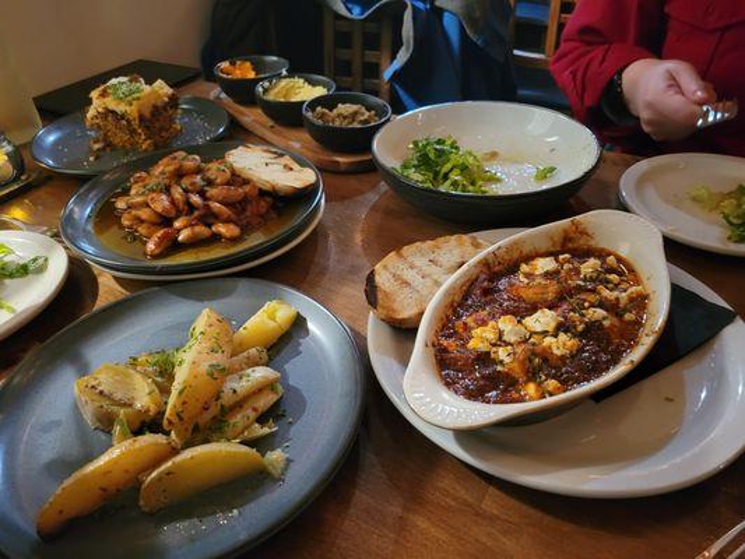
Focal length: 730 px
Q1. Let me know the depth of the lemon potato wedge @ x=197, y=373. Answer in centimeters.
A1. Maybe 45.7 cm.

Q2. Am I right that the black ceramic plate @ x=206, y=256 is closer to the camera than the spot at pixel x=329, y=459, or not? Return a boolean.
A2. False

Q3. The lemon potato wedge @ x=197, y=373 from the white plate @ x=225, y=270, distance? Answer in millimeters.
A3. Roughly 159 mm.

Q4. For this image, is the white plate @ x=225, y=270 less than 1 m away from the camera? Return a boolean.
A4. True

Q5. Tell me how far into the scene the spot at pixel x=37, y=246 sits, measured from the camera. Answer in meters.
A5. 0.630 m.

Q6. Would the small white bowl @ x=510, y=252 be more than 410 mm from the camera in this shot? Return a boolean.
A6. True

